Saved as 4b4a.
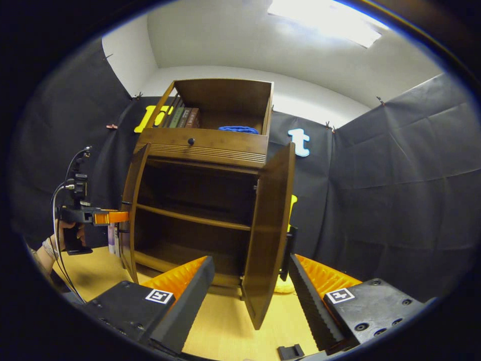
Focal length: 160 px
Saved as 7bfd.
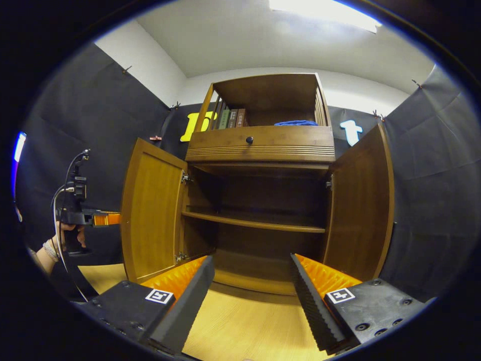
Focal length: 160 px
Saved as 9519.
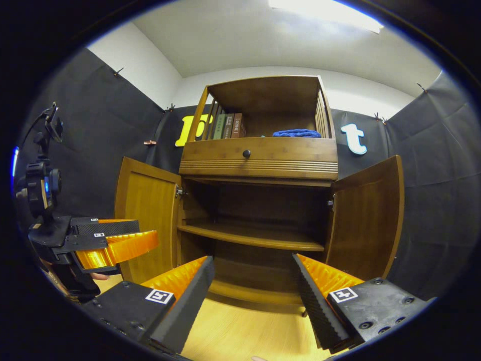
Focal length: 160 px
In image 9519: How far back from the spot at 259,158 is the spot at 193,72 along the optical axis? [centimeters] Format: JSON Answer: {"result_cm": 135.2}
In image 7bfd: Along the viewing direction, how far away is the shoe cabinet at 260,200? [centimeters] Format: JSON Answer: {"result_cm": 84.5}
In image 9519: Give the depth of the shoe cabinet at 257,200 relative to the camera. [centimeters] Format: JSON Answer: {"result_cm": 82.9}
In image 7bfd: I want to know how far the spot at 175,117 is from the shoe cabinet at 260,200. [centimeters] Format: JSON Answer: {"result_cm": 108.4}
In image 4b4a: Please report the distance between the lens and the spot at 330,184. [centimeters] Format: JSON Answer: {"result_cm": 111.5}
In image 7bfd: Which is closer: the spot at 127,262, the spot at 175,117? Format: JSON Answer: {"result": "spot at 127,262"}
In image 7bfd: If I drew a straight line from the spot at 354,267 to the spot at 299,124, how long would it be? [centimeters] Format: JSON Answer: {"result_cm": 56.3}
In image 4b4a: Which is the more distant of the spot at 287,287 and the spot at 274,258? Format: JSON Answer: {"result": "spot at 287,287"}
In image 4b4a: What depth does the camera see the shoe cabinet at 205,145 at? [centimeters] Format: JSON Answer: {"result_cm": 56.4}
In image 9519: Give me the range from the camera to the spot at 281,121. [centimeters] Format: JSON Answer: {"result_cm": 89.0}
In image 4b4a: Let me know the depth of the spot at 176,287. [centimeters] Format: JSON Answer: {"result_cm": 8.4}
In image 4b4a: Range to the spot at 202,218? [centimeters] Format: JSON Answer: {"result_cm": 58.2}
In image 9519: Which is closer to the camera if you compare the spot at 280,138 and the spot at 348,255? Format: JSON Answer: {"result": "spot at 348,255"}
